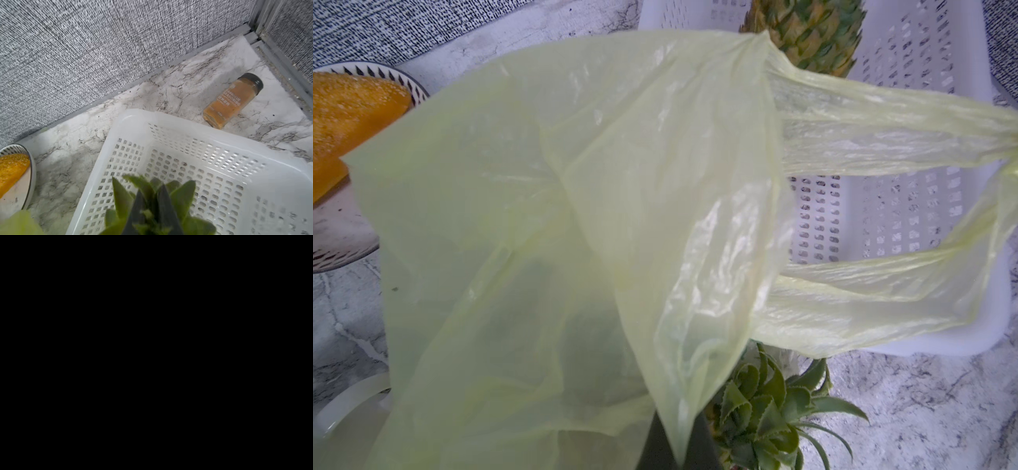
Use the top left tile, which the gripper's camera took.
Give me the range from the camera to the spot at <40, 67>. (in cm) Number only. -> 27.4
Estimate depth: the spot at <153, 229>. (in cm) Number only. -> 6.7
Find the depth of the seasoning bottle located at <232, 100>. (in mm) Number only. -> 244
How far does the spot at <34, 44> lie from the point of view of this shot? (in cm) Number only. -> 23.7
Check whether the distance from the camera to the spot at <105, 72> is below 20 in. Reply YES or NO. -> YES
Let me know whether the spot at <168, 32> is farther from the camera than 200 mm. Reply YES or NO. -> YES
